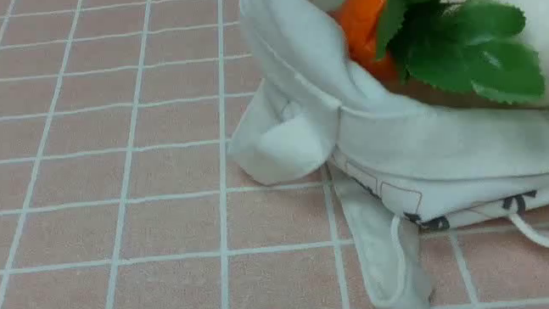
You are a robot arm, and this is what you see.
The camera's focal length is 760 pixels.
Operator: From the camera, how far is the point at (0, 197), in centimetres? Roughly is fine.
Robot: 36 cm
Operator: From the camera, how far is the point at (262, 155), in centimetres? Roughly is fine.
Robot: 33 cm
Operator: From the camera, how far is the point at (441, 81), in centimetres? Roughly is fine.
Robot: 28 cm
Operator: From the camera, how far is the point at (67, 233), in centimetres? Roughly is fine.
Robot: 34 cm
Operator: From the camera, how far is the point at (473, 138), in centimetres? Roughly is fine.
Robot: 28 cm
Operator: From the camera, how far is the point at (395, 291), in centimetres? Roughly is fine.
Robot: 29 cm
